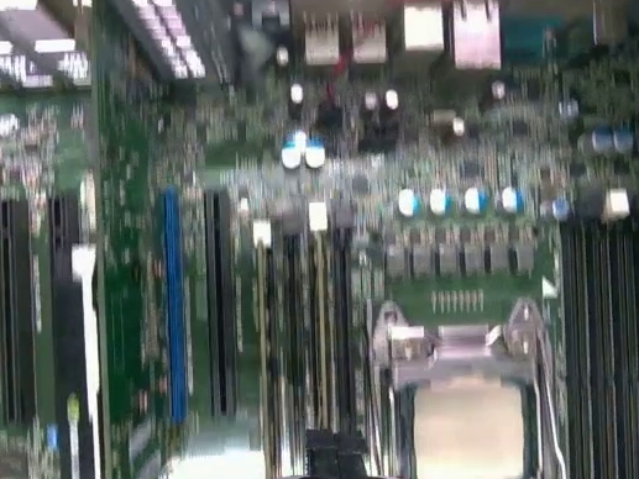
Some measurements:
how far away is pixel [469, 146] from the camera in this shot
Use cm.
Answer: Around 20.5 centimetres
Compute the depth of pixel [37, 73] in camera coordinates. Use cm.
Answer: Around 18.1 centimetres
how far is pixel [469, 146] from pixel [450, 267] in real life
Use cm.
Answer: Around 5.1 centimetres
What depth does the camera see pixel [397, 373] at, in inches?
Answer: Around 7.6 inches
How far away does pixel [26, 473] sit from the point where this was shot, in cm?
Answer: Around 18.7 centimetres
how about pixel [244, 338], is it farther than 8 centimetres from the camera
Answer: Yes
